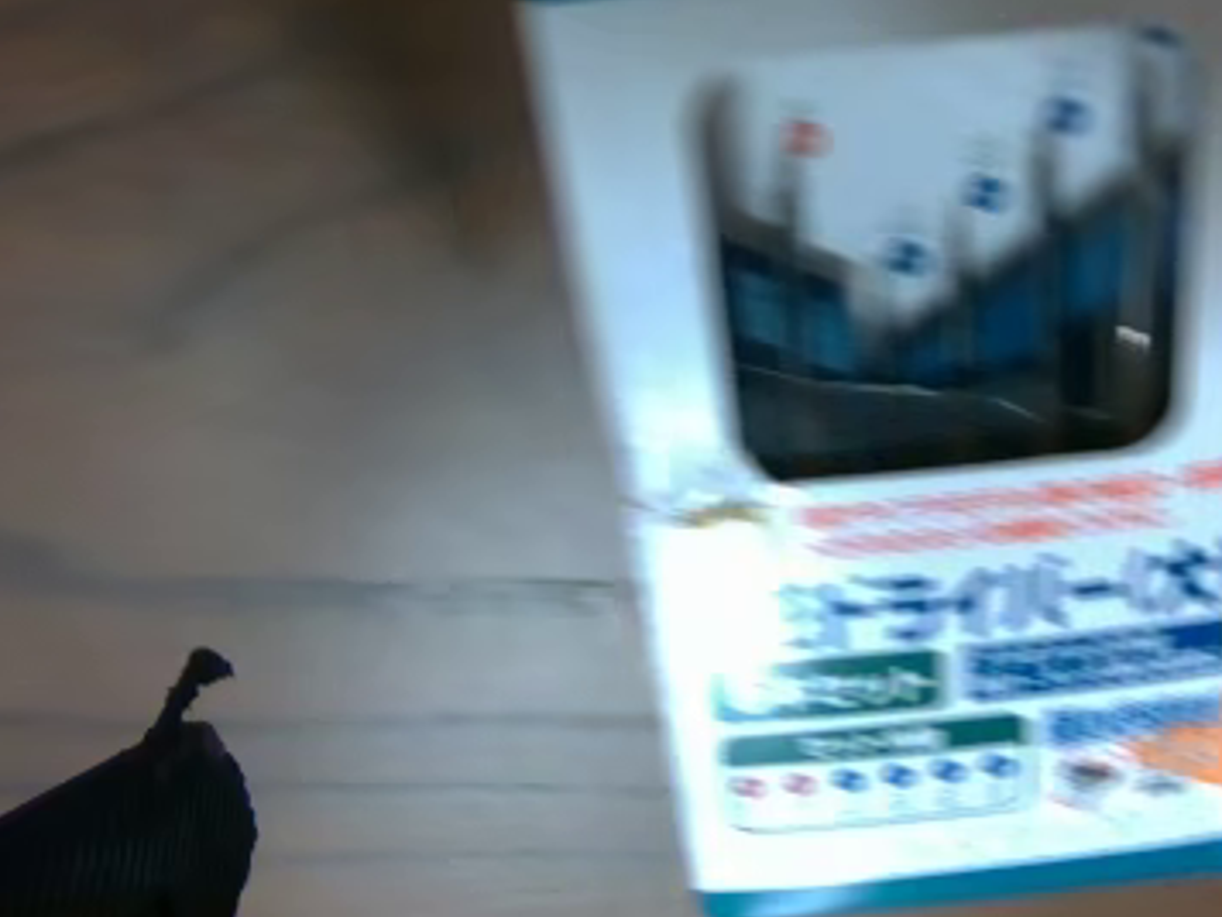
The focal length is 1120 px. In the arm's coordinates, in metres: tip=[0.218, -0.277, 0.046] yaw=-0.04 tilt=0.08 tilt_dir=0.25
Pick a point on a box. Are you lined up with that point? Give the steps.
Box: pixel (959, 595)
Going straight down, the gripper lands at: (745, 587)
Error right in the picture ≈ 0.025 m
Error up in the picture ≈ -0.001 m
Picture right, in the arm's axes = (cos(yaw), sin(yaw)) = (cos(-0.04), sin(-0.04)) = (0.999, -0.040)
Picture up, in the arm's axes = (-sin(yaw), cos(yaw)) = (0.040, 0.999)
Move = error right × picture right + error up × picture up = 0.025 × (0.999, -0.040) + (-0.001) × (0.040, 0.999) = (0.025, -0.002) m
Target = tip + move = (0.218, -0.277) + (0.025, -0.002) = (0.243, -0.279) m
Distance to move = √(0.025² + (-0.002)²) = 0.025 m
Lined up (within 0.02 m)? 0.025 ≥ 0.02, so no
